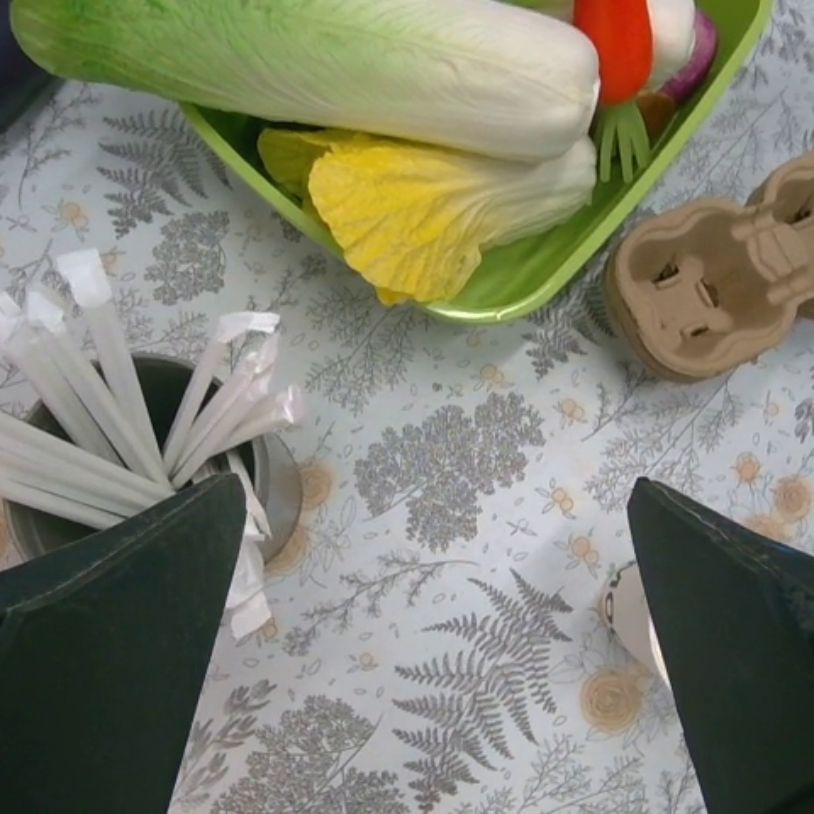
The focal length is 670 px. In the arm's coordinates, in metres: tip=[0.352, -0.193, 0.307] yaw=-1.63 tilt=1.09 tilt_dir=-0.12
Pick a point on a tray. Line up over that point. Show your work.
Tray: at (507, 278)
Spot straight below the gripper: (389, 533)
Error right in the picture ≈ 0.077 m
Error up in the picture ≈ 0.171 m
Picture right, in the arm's axes = (cos(yaw), sin(yaw)) = (cos(-1.63), sin(-1.63)) = (-0.059, -0.998)
Picture up, in the arm's axes = (-sin(yaw), cos(yaw)) = (0.998, -0.059)
Move = error right · picture right + error up · picture up = 0.077 · (-0.059, -0.998) + 0.171 · (0.998, -0.059) = (0.166, -0.087) m
Goal = tip + move = (0.352, -0.193) + (0.166, -0.087) = (0.518, -0.280) m
Distance to move = √(0.166² + (-0.087)²) = 0.187 m
Lined up before the move (within 0.02 m)? 0.187 ≥ 0.02, so no
